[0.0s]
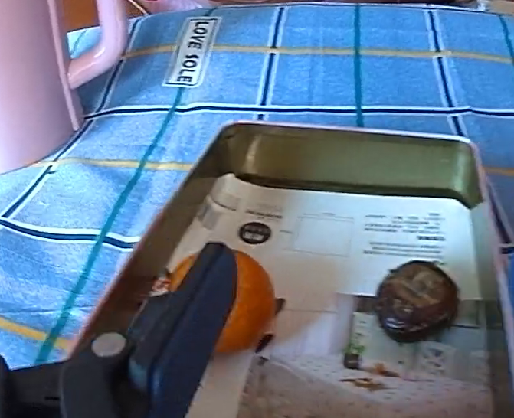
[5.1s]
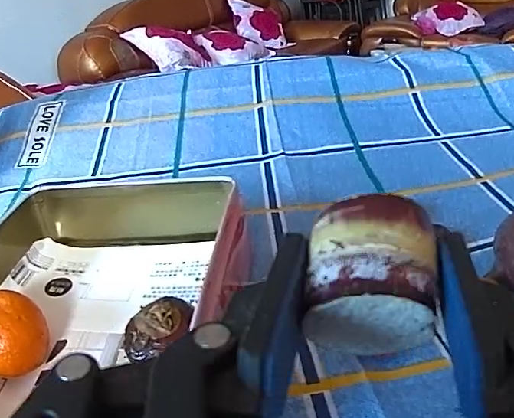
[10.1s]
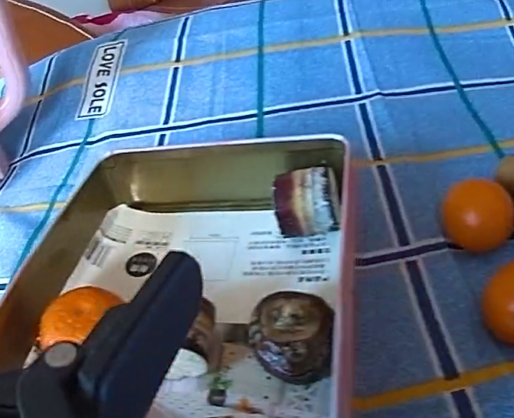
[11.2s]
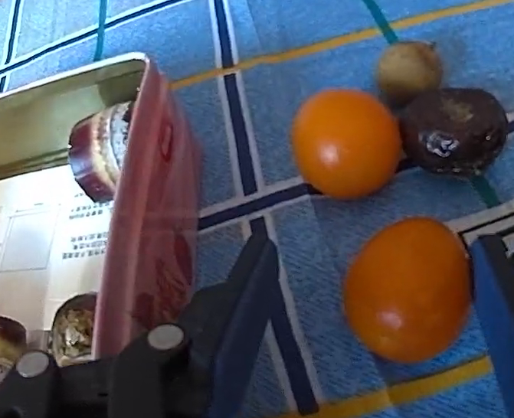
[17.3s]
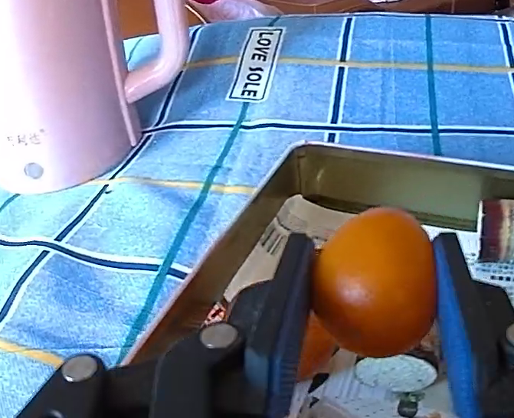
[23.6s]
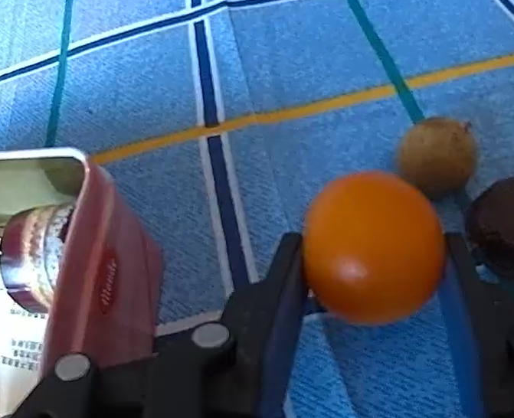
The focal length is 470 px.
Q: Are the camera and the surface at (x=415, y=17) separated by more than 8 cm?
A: yes
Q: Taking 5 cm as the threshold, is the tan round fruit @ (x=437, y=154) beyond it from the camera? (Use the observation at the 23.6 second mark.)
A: yes
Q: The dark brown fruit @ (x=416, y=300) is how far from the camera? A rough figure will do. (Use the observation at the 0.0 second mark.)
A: It's roughly 19 cm from the lens.
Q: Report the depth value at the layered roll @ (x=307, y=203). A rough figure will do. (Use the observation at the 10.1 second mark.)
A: That's 22 cm.
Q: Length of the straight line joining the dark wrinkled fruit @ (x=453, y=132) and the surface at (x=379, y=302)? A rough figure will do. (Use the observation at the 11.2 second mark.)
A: roughly 6 cm
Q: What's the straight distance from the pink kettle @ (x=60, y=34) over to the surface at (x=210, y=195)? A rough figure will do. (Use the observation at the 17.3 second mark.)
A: Just about 15 cm.
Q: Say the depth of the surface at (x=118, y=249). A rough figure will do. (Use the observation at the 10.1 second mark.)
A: That's 26 cm.
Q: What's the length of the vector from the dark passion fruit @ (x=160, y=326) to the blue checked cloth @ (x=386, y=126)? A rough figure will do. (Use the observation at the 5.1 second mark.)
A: Looks like 29 cm.
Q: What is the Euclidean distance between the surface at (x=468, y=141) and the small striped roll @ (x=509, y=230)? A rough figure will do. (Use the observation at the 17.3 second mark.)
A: Roughly 13 cm.
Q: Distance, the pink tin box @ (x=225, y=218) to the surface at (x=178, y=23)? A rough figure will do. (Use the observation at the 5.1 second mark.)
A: Around 273 cm.
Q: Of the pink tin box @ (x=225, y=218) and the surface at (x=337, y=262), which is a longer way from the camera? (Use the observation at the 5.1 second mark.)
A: Probably the pink tin box @ (x=225, y=218).
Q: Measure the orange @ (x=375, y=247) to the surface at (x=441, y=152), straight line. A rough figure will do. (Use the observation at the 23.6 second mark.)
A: About 5 cm apart.
